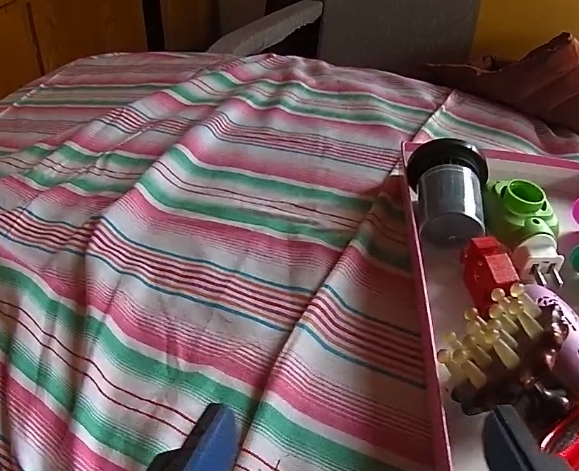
the camera and the striped bedspread at pixel [163, 267] more than 10 cm apart?

yes

Any idea how far the striped bedspread at pixel [163, 267] is from point [64, 43]? Use centimeters. No need to be exact.

89 cm

Along the optical axis, what's the offset from point [456, 378] to point [85, 30]? Use centimeters. No need to be exact.

74 cm

